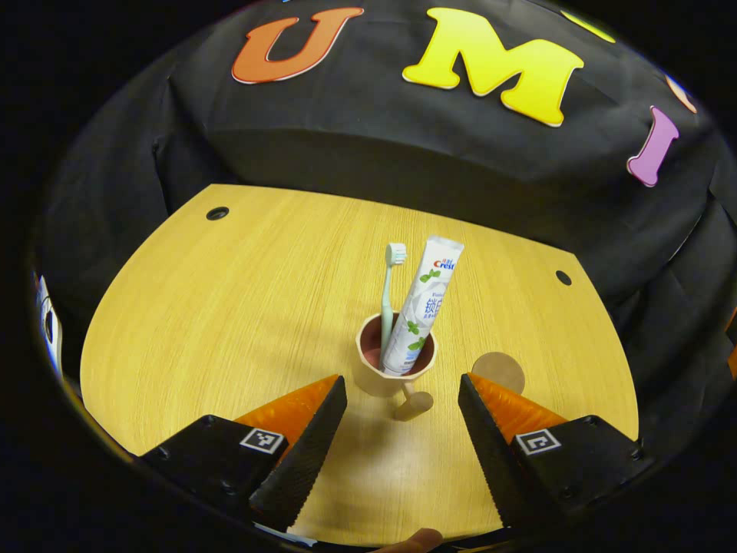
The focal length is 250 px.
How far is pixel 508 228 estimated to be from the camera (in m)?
0.522

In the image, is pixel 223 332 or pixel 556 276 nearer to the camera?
pixel 223 332

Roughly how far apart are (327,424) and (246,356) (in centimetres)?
21.3

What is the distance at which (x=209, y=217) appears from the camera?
454 mm

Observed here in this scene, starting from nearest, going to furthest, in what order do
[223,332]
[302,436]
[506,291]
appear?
[302,436] < [223,332] < [506,291]

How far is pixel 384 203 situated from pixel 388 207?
1.8 cm

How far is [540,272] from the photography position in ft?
1.473

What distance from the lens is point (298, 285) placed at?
1.183 ft

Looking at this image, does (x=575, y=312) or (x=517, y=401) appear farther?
(x=575, y=312)

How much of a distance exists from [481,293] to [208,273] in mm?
469

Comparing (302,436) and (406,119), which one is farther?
(406,119)

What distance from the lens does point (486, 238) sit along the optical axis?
509 mm

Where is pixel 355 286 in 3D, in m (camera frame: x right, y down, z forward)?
(-0.020, 0.018, 0.372)

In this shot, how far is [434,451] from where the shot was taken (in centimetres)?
20.5

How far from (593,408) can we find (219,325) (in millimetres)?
614

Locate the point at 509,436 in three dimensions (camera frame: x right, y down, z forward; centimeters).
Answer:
(5.4, 7.6, 6.8)

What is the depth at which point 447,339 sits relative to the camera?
1.044ft

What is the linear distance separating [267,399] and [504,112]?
25.77 inches

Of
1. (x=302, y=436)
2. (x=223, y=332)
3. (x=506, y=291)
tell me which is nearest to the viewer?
(x=302, y=436)

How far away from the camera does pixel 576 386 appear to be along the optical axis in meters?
0.257

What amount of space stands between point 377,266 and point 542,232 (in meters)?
0.452

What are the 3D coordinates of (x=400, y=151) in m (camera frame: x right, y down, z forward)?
(0.054, -0.287, 0.435)

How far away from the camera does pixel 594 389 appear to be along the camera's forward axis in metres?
0.248
